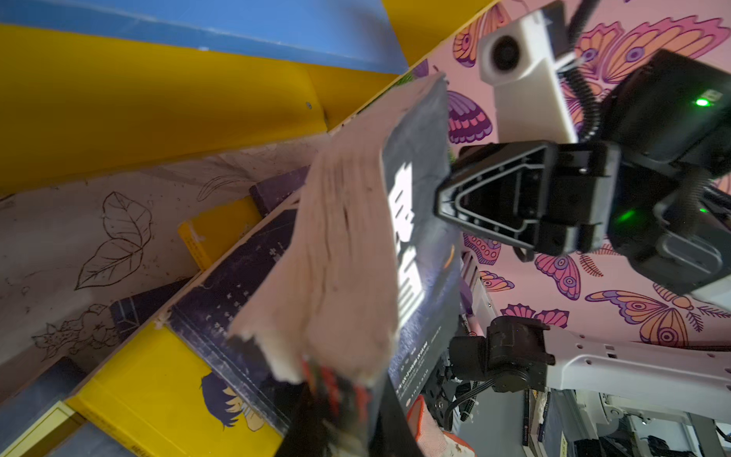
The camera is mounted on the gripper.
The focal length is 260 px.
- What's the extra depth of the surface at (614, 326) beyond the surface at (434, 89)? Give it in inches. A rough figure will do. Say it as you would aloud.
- Nineteen inches
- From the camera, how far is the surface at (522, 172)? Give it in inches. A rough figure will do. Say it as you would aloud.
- Seven inches
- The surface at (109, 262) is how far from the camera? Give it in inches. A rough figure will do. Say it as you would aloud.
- Seven inches
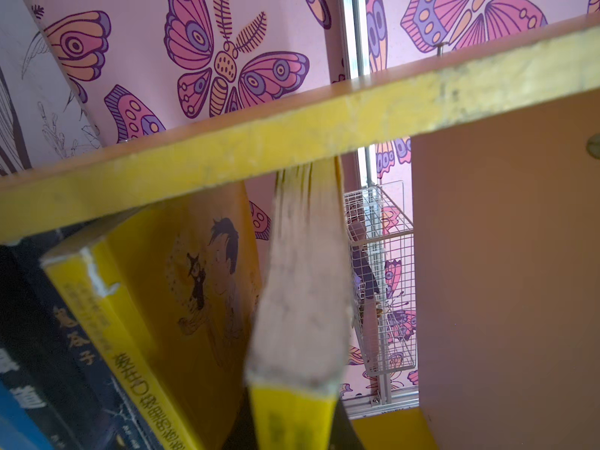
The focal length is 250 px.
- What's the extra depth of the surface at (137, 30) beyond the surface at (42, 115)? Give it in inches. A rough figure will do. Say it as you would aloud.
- Two inches
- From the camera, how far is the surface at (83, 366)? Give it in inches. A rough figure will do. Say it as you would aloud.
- Four inches
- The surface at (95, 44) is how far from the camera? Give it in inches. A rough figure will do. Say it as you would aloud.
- Thirteen inches
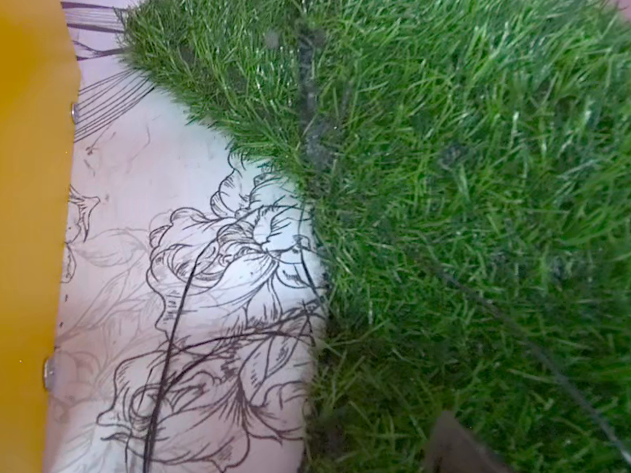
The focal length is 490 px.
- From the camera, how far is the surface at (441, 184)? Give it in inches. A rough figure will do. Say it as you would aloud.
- Seven inches
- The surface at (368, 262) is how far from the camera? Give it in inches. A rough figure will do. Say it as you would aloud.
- Seven inches
